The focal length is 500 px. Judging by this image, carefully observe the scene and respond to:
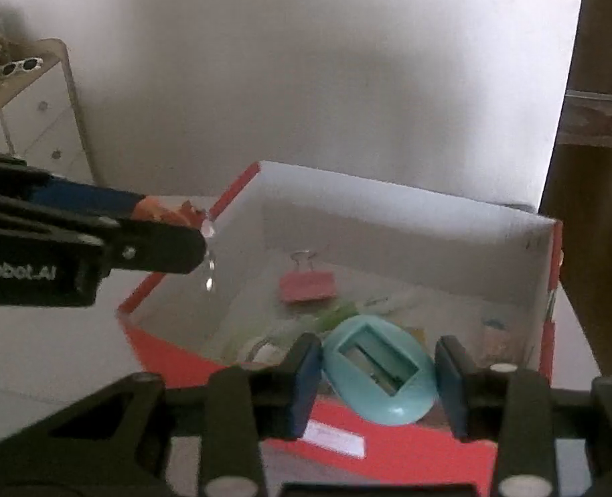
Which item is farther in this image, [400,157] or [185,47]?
[400,157]

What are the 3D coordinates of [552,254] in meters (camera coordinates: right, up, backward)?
(0.178, -0.005, -0.331)

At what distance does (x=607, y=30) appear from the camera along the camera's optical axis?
7.255 feet

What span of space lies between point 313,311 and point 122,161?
106.0 cm

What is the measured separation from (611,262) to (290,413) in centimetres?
172.6

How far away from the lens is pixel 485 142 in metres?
1.177

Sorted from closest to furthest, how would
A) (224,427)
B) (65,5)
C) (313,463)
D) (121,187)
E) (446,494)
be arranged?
(446,494), (224,427), (313,463), (65,5), (121,187)

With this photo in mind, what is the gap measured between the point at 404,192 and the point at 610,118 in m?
2.523

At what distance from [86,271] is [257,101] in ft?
3.627

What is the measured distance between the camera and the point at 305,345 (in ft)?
0.437

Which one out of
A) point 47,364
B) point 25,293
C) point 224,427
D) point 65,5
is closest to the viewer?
point 224,427

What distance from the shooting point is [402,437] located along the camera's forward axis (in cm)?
25.2

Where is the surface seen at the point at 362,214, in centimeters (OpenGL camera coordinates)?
(4.9, 3.0, -43.3)

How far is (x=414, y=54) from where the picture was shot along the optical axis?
1.052 m

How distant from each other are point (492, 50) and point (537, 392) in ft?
3.649

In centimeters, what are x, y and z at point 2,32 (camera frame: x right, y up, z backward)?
(-78.6, 51.8, -99.7)

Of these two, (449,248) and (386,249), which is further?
(386,249)

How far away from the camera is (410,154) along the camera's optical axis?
1.222 meters

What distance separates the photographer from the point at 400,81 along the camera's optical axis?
3.605ft

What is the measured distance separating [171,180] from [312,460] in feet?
3.697

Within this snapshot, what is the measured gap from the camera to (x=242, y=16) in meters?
1.032

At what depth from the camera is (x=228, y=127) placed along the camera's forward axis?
1.224 m

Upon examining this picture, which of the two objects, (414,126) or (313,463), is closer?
(313,463)
